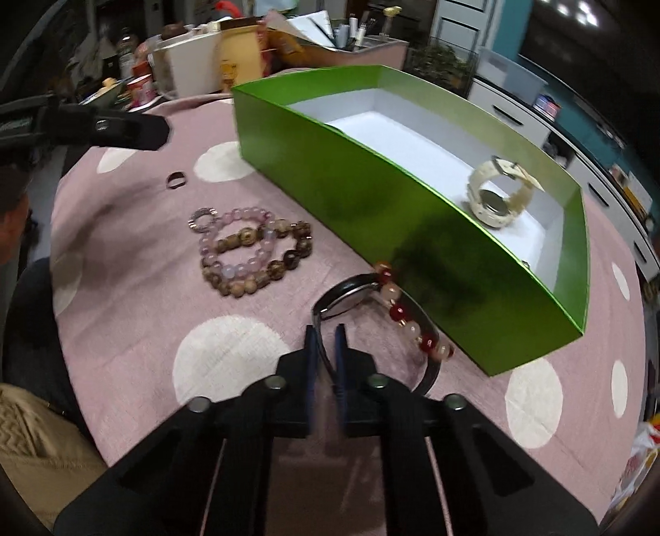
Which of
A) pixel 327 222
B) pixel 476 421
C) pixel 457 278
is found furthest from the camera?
pixel 327 222

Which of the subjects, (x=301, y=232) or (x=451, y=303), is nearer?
(x=451, y=303)

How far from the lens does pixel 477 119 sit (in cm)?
20.1

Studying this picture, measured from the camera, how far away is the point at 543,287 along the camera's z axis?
2.84 inches

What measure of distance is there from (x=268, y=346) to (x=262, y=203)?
0.360ft

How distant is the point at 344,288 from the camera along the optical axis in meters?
0.123

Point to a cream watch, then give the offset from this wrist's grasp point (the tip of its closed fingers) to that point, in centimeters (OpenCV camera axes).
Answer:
[499, 198], offset (16.2, -10.2, 6.4)

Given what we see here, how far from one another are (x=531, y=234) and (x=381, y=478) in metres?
0.252

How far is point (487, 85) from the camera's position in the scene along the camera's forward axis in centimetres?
106.5

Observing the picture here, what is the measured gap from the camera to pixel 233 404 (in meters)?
0.069

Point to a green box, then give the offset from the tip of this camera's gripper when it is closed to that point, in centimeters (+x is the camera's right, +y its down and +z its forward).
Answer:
(371, 198), offset (2.2, -7.2, -0.5)

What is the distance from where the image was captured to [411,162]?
0.232 m

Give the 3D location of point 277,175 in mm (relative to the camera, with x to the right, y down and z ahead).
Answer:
(-38, -72, 186)

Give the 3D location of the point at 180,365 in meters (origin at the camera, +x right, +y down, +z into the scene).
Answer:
(-0.082, 0.054, 0.117)

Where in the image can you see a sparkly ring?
(201, 217)

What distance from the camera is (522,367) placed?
12.7 cm

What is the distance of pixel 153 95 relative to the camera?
0.343 meters

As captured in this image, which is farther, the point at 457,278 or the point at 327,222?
the point at 327,222

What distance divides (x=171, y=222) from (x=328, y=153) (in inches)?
5.24

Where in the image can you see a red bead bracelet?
(413, 326)

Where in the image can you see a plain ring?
(176, 179)

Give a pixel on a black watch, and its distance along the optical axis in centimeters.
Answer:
[351,297], 13.1 centimeters

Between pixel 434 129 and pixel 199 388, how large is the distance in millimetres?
332
